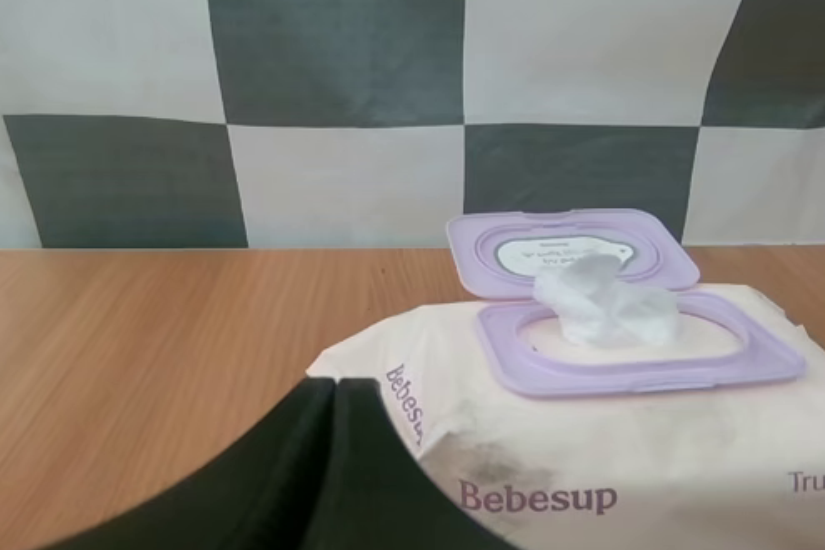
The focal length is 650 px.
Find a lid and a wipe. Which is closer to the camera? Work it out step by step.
Lid: pixel (502, 250), depth ≈ 29.4 cm
Wipe: pixel (602, 310), depth ≈ 24.3 cm
Comparison: 24.3 < 29.4
Answer: wipe
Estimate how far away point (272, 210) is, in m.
0.454
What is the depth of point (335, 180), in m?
0.444
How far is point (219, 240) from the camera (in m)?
0.464
